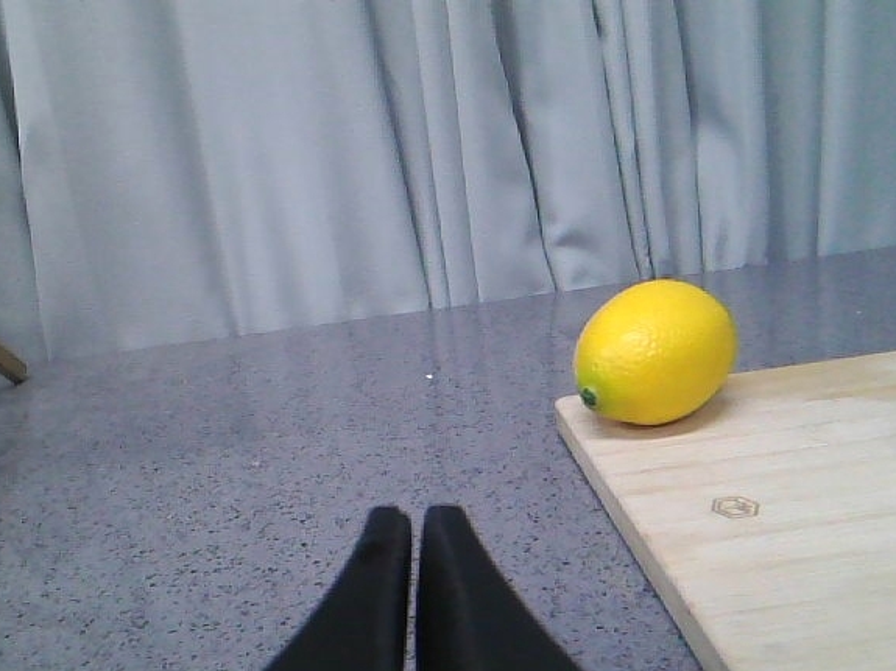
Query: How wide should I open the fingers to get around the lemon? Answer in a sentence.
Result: I'd say 7.6 centimeters.
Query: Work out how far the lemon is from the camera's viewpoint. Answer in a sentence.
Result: It's 35.1 centimeters away.
